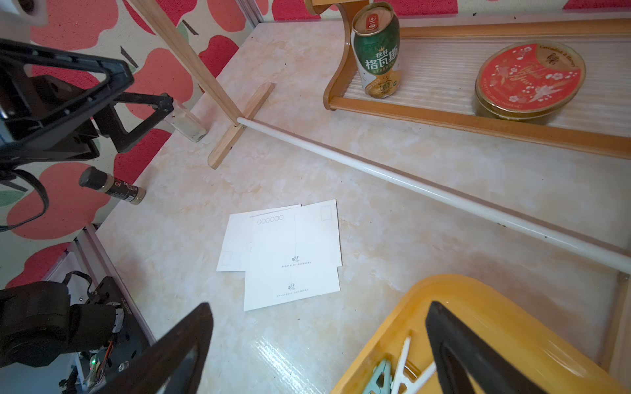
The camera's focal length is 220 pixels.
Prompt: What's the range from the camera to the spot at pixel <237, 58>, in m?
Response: 0.651 metres

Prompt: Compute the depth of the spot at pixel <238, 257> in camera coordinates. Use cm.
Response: 35.6 centimetres

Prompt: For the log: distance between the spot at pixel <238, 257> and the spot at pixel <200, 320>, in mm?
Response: 284 millimetres

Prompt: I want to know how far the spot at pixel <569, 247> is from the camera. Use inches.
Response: 8.7 inches

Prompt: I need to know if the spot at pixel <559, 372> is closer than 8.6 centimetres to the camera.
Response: no

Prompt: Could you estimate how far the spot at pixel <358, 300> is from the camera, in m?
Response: 0.270 metres

